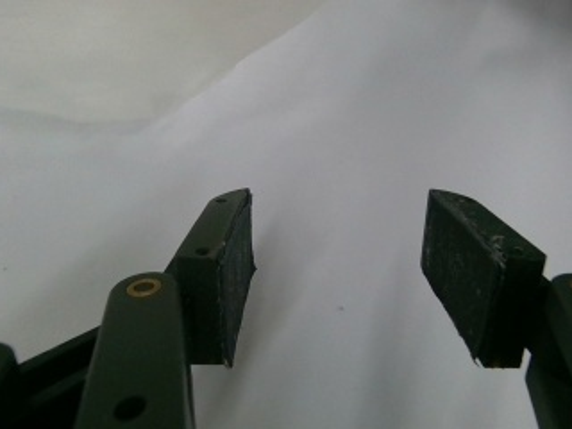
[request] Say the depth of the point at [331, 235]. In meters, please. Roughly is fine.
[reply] 0.15 m.
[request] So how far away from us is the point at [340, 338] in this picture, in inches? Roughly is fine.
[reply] 5 in.
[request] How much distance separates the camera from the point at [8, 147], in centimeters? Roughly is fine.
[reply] 14 cm.
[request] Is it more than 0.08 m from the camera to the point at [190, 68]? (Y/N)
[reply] Y.
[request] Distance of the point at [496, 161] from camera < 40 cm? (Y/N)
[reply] Y.
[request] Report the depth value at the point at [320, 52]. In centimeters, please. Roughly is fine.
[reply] 19 cm.
